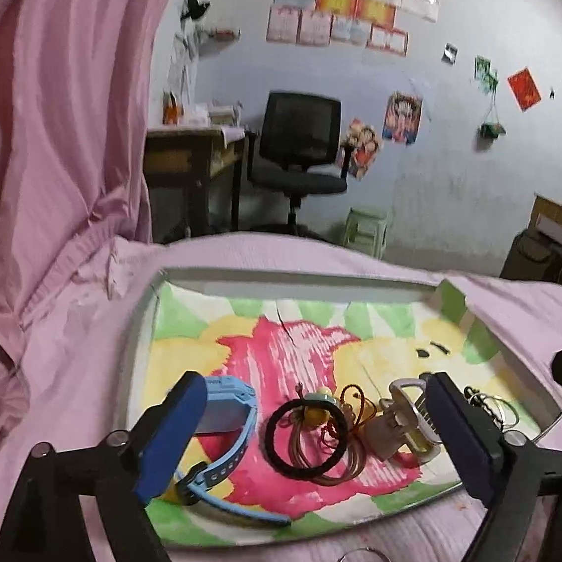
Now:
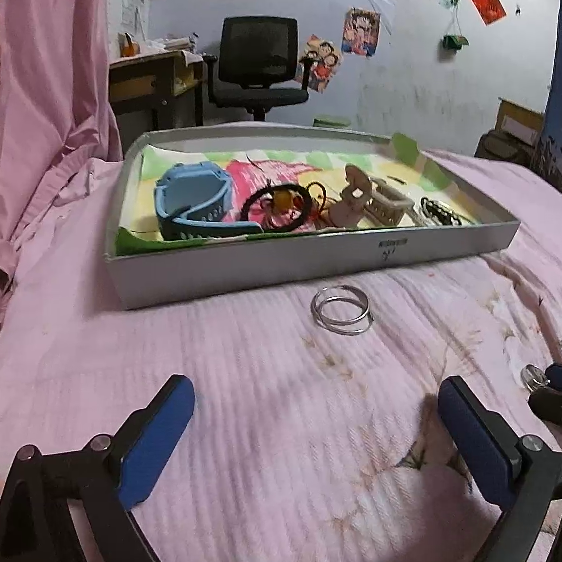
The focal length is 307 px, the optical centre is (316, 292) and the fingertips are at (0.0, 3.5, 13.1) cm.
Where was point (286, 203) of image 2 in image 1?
[318, 421]
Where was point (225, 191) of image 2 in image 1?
[249, 429]
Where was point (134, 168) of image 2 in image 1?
[146, 320]
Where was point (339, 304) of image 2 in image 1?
out of view
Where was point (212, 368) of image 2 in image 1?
out of view
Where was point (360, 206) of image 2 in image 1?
[401, 433]
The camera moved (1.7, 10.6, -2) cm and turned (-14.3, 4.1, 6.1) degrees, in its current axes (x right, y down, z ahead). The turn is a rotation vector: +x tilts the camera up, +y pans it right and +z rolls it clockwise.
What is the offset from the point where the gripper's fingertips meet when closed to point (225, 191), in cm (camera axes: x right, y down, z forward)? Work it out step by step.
Match in image 1: (249, 429)
Lens distortion: too large to triangulate
Estimated depth ≈ 18.6 cm
Right of the camera ≈ -5.9 cm
Down from the camera ≈ -6.6 cm
From the fingertips = (right, down, depth) - fingertips = (-5.9, -6.6, 18.6) - (0.0, 3.5, 13.1) = (-5.9, -10.1, 5.5) cm
Between the fingers? no
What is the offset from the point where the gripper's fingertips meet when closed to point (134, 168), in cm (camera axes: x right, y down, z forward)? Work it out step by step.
Match in image 1: (146, 320)
Lens distortion: too large to triangulate
Estimated depth ≈ 23.1 cm
Right of the camera ≈ -16.9 cm
Down from the camera ≈ -11.5 cm
From the fingertips = (right, down, depth) - fingertips = (-16.9, -11.5, 23.1) - (0.0, 3.5, 13.1) = (-16.9, -15.0, 10.0) cm
Between the fingers? no
